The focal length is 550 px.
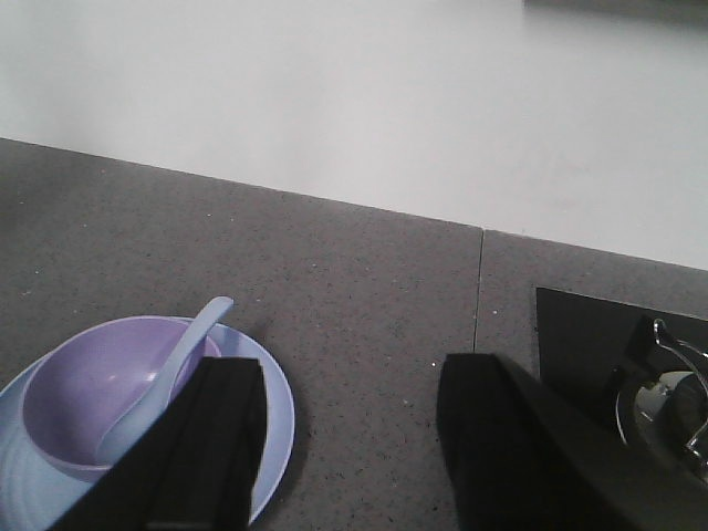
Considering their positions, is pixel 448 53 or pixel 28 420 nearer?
pixel 28 420

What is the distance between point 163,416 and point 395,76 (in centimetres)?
57.3

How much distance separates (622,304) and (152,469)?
597mm

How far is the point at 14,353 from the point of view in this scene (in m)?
0.480

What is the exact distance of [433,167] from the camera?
2.170ft

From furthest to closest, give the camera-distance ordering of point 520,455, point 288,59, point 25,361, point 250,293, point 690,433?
1. point 288,59
2. point 250,293
3. point 25,361
4. point 690,433
5. point 520,455

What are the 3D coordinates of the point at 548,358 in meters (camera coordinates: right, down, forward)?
(0.179, 0.102, 0.509)

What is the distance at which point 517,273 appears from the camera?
619 mm

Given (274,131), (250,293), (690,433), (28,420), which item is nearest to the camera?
(28,420)

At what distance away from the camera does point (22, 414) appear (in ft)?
1.199

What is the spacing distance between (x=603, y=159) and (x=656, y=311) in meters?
0.172

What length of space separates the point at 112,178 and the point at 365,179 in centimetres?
33.4

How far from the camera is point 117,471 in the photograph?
74 millimetres

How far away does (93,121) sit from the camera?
741 millimetres

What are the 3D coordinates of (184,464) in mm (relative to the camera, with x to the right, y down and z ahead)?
(-24, 30, 77)

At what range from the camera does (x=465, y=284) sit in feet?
1.954

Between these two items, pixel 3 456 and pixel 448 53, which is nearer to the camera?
pixel 3 456

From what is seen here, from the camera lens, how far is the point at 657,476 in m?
0.070

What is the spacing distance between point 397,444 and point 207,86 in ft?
1.567

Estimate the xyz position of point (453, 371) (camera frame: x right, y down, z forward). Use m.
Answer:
(0.019, 0.024, 0.106)

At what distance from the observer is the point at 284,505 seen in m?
0.384

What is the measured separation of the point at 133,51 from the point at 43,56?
0.434 ft
